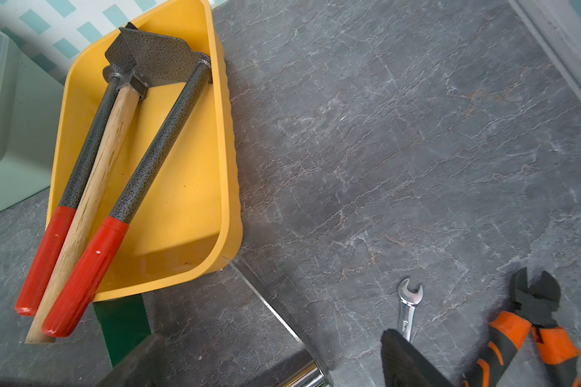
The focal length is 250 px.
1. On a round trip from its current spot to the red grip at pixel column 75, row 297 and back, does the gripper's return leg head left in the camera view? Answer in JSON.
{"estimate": "no"}
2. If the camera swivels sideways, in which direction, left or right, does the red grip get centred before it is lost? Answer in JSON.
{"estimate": "left"}
